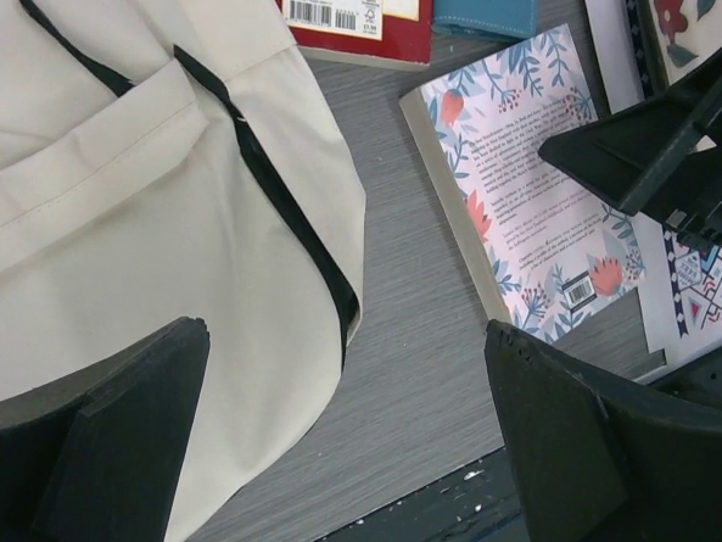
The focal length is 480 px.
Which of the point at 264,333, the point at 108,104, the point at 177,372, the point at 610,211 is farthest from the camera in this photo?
the point at 610,211

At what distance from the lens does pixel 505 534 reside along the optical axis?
14.47 inches

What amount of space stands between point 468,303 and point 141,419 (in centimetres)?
27.2

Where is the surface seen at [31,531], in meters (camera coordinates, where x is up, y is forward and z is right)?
(-0.038, 0.068, -0.048)

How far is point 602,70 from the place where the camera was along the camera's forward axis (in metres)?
0.354

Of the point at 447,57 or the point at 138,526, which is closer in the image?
the point at 138,526

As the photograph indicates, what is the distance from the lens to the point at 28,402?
3.20 inches

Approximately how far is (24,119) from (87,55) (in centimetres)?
3.8

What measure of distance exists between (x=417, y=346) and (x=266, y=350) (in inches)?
4.82

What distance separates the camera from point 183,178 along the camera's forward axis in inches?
9.34

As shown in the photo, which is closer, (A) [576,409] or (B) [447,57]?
(A) [576,409]

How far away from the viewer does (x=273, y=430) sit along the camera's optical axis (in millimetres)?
241

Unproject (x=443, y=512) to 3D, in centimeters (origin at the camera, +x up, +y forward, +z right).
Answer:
(-17.9, 35.1, 6.1)

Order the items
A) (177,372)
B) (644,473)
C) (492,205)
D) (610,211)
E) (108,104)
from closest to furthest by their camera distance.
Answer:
(644,473)
(177,372)
(108,104)
(492,205)
(610,211)

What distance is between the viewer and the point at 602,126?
0.921ft

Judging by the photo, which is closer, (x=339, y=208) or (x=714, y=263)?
(x=339, y=208)

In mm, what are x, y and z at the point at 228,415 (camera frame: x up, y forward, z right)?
(-73, 239, -67)

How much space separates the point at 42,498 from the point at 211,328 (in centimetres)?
18.2

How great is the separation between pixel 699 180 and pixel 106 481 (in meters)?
0.307

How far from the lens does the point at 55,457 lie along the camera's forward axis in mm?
72

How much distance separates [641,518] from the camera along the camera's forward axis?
0.235ft

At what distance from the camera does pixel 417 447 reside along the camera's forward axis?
0.341 metres
